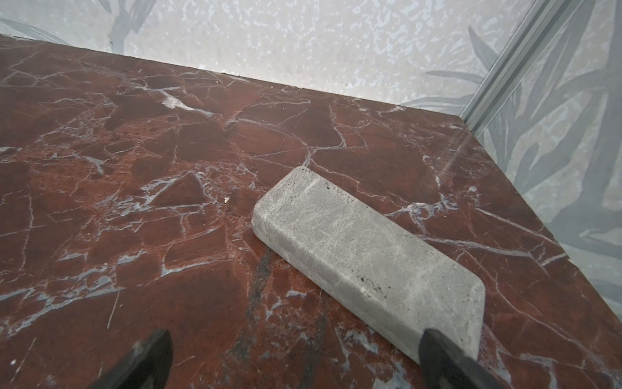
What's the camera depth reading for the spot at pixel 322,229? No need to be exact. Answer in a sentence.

Judging by eye, the spot at pixel 322,229 is 7 inches from the camera.

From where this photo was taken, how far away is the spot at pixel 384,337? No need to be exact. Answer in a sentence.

Relative to the camera, the spot at pixel 384,337 sits at a depth of 7 inches.

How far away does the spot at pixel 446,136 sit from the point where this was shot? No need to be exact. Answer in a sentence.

The range from the camera to the spot at pixel 446,136 is 15 inches.

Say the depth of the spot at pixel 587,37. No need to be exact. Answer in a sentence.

The spot at pixel 587,37 sits 13 inches from the camera.

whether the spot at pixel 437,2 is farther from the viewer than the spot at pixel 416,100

no

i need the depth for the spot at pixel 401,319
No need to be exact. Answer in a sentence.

The depth of the spot at pixel 401,319 is 6 inches.

